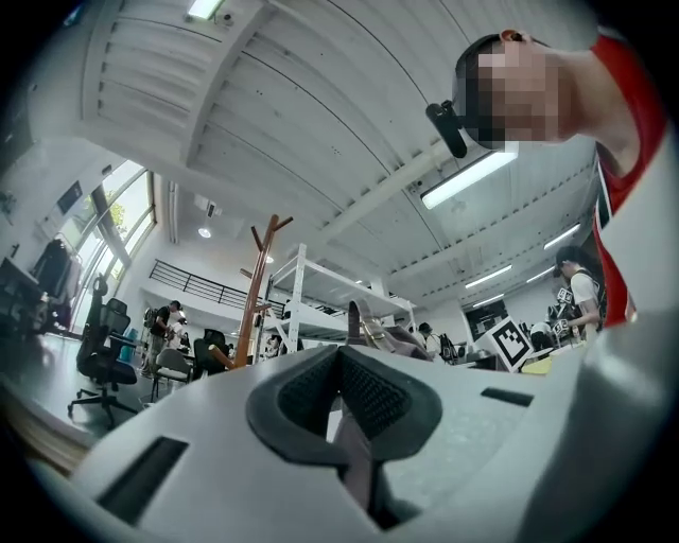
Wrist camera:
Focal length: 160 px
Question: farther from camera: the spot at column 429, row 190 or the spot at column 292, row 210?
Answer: The spot at column 292, row 210.

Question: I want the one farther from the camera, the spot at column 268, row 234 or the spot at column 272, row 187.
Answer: The spot at column 272, row 187.

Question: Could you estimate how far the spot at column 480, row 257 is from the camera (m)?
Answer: 2.94m.

